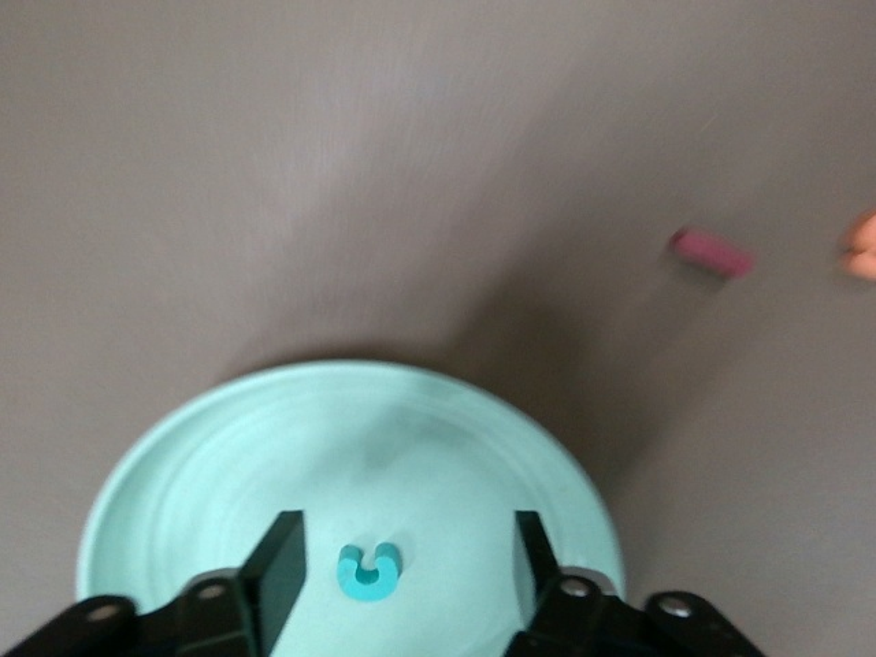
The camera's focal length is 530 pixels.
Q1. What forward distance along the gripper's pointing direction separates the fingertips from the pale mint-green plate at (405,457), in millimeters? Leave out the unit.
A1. 35

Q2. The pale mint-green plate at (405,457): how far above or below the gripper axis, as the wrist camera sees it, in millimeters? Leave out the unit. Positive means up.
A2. 13

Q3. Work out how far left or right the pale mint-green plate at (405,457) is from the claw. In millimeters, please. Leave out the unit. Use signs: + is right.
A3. -3

